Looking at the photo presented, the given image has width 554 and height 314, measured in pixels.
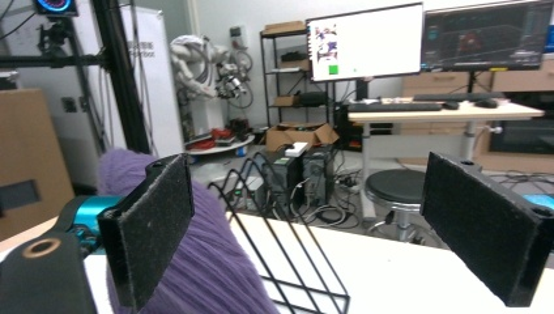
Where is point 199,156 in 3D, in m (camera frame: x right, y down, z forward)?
(-0.867, -0.001, 3.162)

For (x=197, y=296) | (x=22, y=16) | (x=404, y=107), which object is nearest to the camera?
(x=197, y=296)

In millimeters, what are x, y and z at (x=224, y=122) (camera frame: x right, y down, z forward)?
(-691, -444, 3705)

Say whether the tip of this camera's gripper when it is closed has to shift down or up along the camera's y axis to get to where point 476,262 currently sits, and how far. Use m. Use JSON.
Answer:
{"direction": "down", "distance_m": 0.023}

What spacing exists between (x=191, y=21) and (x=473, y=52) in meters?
3.164

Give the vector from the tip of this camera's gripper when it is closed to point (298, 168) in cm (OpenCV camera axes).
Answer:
(12.7, 6.8, 170.0)

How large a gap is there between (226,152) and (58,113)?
161.5 cm

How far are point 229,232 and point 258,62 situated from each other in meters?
3.486

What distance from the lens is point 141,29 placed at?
214.3 centimetres

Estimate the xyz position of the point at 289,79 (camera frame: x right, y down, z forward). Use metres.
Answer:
(0.150, -0.948, 3.486)

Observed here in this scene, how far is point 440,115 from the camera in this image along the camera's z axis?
128.7 cm

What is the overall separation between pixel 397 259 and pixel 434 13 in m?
1.636

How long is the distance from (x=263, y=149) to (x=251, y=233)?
2777mm

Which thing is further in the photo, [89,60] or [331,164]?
[331,164]

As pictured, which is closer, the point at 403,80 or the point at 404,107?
the point at 404,107

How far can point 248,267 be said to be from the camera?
0.151 m

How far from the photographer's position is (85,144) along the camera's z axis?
2.053 m

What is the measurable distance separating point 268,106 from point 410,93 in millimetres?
1598

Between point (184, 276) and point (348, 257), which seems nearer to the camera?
point (184, 276)

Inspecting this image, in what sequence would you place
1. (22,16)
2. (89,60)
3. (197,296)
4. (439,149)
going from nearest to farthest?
1. (197,296)
2. (89,60)
3. (439,149)
4. (22,16)

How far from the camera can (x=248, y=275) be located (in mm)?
147

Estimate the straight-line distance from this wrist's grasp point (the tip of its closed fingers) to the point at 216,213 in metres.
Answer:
0.078

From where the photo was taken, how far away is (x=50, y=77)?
196.4cm

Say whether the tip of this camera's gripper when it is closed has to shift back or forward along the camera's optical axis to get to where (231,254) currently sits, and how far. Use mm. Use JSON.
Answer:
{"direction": "forward", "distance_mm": 37}

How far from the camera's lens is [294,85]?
348.1 cm

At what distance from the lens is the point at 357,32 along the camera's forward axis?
1589 millimetres

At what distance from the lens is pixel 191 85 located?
110.43 inches
